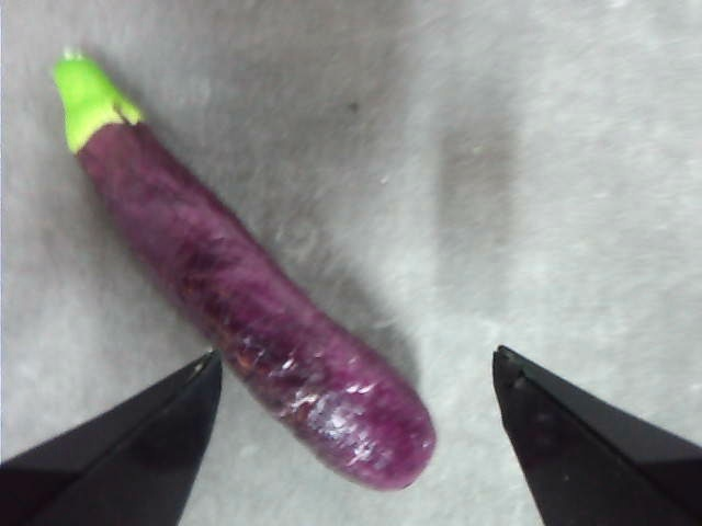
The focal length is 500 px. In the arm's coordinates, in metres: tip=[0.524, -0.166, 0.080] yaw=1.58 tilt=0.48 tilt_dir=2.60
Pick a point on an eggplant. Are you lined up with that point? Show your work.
Eggplant: at (247, 297)
Spot straight below the gripper: (341, 355)
Offset right in the picture ~ -0.028 m
Offset up in the picture ~ 0.017 m
Picture right, in the arm's axes = (cos(yaw), sin(yaw)) = (cos(1.58), sin(1.58)) = (-0.009, 1.000)
Picture up, in the arm's axes = (-sin(yaw), cos(yaw)) = (-1.000, -0.009)
Move = offset right * picture right + offset up * picture up = -0.028 * (-0.009, 1.000) + 0.017 * (-1.000, -0.009) = (-0.017, -0.028) m
Goal = tip + move = (0.524, -0.166) + (-0.017, -0.028) = (0.507, -0.194) m
Length of the move = sqrt((-0.017)**2 + (-0.028)**2) = 0.033 m
Lined up (within 0.02 m)? 0.033 >= 0.02, so no
